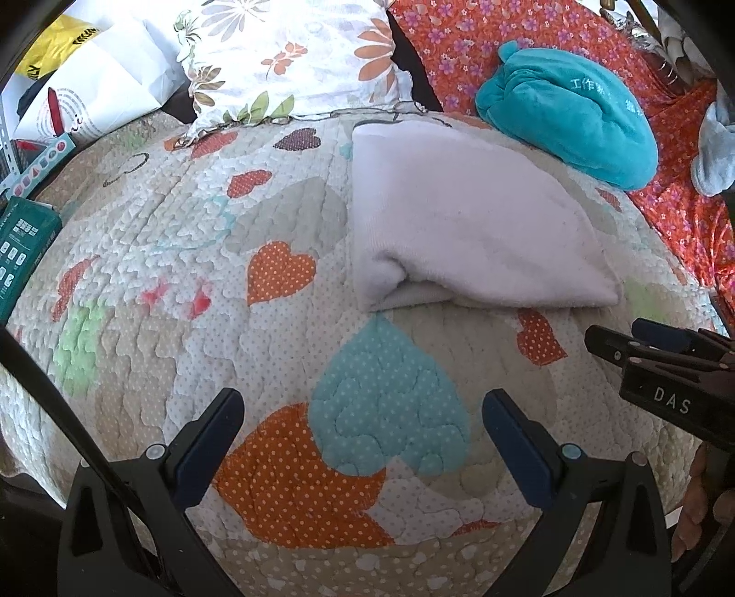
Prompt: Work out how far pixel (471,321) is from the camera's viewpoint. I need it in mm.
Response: 169mm.

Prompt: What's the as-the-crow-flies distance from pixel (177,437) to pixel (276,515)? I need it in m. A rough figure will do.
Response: 0.08m.

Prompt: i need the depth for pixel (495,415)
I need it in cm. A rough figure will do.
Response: 9cm.

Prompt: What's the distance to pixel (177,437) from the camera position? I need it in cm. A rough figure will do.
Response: 7cm.

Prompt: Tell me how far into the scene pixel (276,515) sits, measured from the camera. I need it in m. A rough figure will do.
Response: 0.11m.

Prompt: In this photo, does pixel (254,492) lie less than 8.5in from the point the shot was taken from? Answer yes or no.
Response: Yes.

